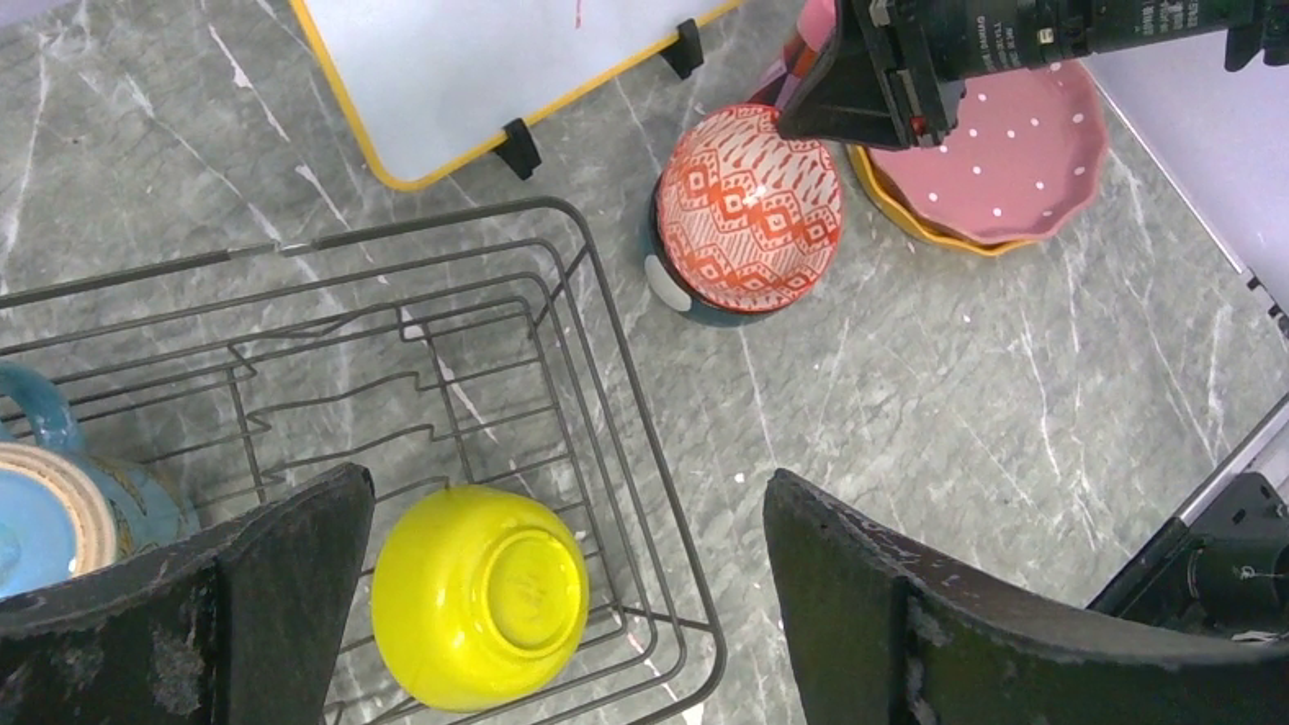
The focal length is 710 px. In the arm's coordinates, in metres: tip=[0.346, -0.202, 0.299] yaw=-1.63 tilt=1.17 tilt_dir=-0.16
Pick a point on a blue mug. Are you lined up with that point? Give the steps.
Blue mug: pixel (25, 514)
Spot straight below the gripper: (495, 539)
Offset right in the picture ≈ -0.171 m
Offset up in the picture ≈ 0.002 m
Picture right, in the arm's axes = (cos(yaw), sin(yaw)) = (cos(-1.63), sin(-1.63)) = (-0.059, -0.998)
Picture up, in the arm's axes = (-sin(yaw), cos(yaw)) = (0.998, -0.059)
Move = offset right × picture right + offset up × picture up = -0.171 × (-0.059, -0.998) + 0.002 × (0.998, -0.059) = (0.012, 0.171) m
Goal = tip + move = (0.346, -0.202) + (0.012, 0.171) = (0.358, -0.031) m
Distance to move = √(0.012² + 0.171²) = 0.171 m
Lined up (within 0.02 m)? 0.171 ≥ 0.02, so no
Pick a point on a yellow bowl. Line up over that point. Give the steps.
Yellow bowl: pixel (481, 593)
Spot straight below the gripper: (495, 539)
Offset right in the picture ≈ -0.006 m
Offset up in the picture ≈ -0.023 m
Picture right, in the arm's axes = (cos(yaw), sin(yaw)) = (cos(-1.63), sin(-1.63)) = (-0.059, -0.998)
Picture up, in the arm's axes = (-sin(yaw), cos(yaw)) = (0.998, -0.059)
Move = offset right × picture right + offset up × picture up = -0.006 × (-0.059, -0.998) + (-0.023) × (0.998, -0.059) = (-0.023, 0.007) m
Goal = tip + move = (0.346, -0.202) + (-0.023, 0.007) = (0.323, -0.195) m
Distance to move = √((-0.023)² + 0.007²) = 0.024 m
Lined up before moving (within 0.02 m)? 0.024 ≥ 0.02, so no
